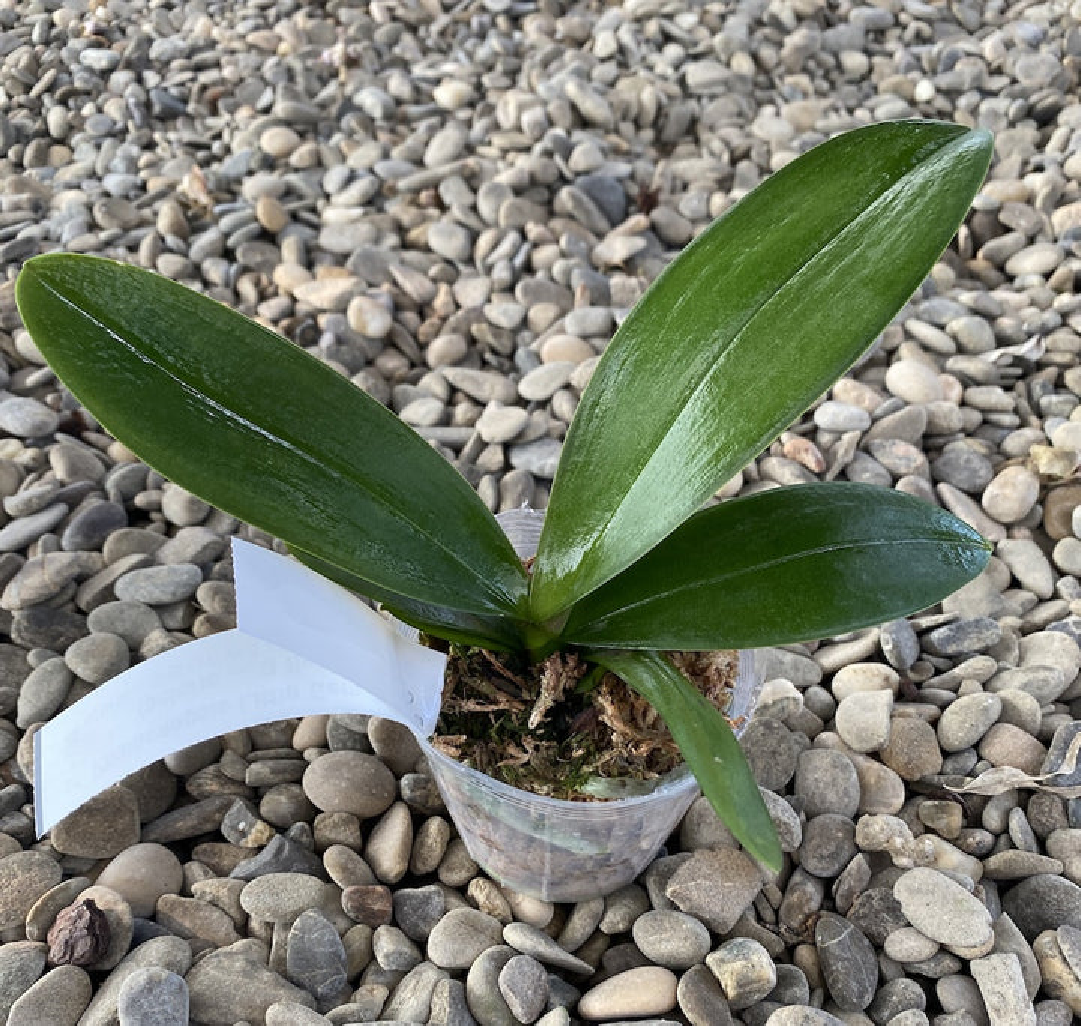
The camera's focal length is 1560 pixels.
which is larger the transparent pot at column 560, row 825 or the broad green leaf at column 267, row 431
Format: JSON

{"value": "broad green leaf"}

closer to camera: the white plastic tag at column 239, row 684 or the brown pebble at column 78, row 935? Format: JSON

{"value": "white plastic tag"}

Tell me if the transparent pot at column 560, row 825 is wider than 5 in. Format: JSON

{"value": false}

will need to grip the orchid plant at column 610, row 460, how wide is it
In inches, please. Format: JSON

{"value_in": 8.3}

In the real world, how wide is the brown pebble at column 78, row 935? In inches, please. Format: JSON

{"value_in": 0.7}

